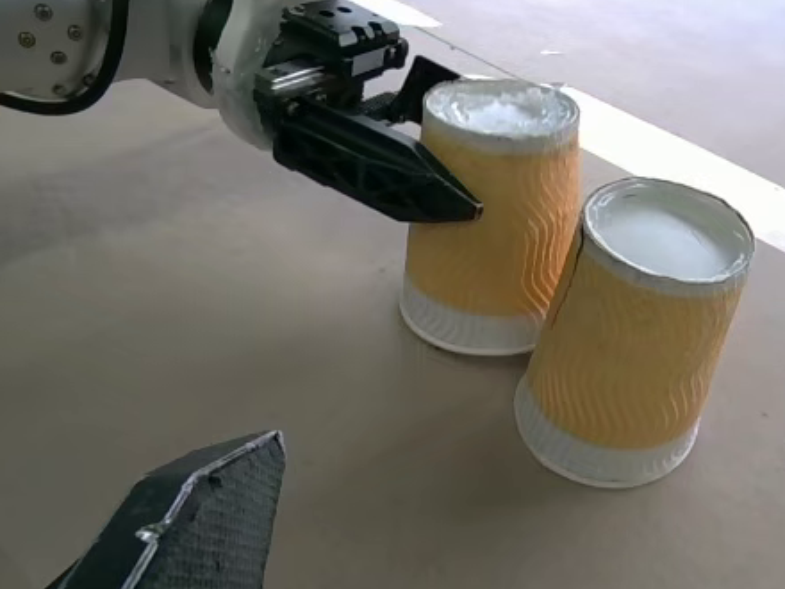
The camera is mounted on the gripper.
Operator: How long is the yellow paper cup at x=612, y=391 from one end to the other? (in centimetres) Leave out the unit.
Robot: 10.3
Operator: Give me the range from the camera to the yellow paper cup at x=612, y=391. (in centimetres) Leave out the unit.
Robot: 22.5
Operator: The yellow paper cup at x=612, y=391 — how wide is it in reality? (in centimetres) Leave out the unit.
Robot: 5.5
